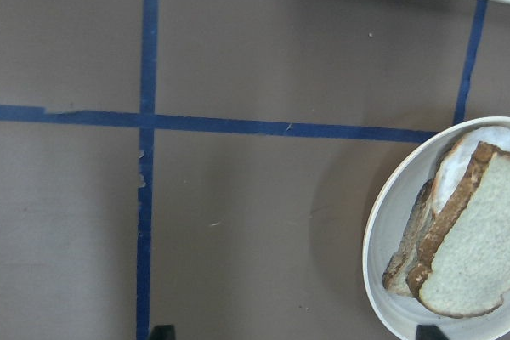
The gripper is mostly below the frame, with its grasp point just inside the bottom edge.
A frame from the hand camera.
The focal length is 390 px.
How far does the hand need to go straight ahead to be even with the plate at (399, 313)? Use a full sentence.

The plate lies ahead of the gripper tips, along the gripper axis, by 17.1 cm.

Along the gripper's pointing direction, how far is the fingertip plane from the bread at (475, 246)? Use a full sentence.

Along the tool axis, the bread at (475, 246) sits beyond the tool tip by 14.2 cm.

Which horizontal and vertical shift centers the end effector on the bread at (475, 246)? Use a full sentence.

To aim the arm at the bread at (475, 246), jog it 15.0 cm to the right and 0.1 cm up.

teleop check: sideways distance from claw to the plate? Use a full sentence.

The lateral offset of the plate from the gripper fingertips is 10.4 cm to the right.

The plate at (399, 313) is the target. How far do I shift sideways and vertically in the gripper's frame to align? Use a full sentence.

Aligning the claw with the plate at (399, 313) in the tool frame takes 10.4 cm to the right and 6.4 cm down.

